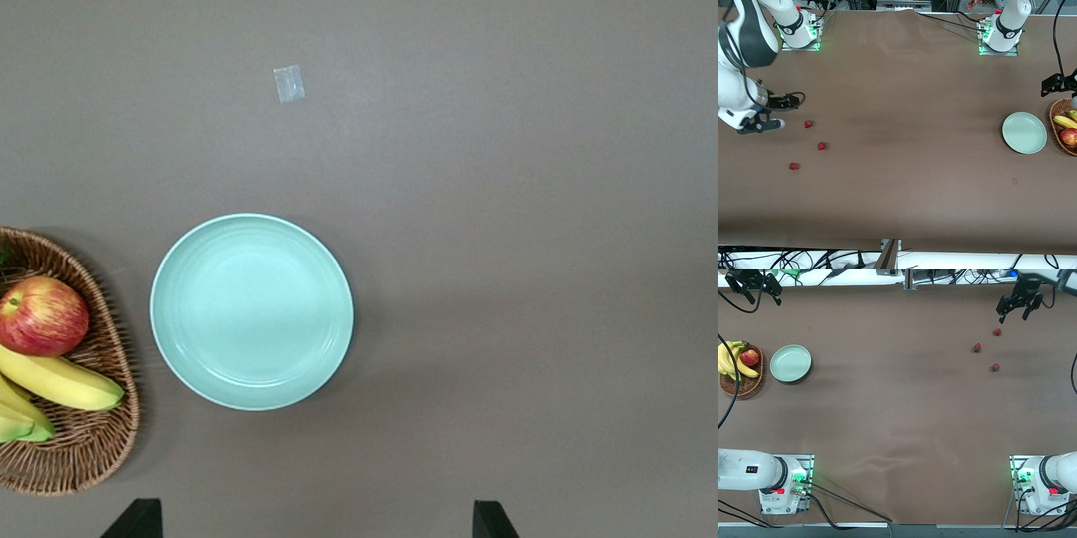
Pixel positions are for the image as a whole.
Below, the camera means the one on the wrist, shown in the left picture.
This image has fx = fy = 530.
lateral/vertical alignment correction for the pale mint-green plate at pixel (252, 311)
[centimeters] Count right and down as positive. [-9.1, -3.2]
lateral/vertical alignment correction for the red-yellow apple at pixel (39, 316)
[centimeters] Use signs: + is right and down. [-26.6, -3.4]
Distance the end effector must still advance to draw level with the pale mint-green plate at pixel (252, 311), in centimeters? 37.3
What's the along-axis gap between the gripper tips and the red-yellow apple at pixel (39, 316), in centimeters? 29.9
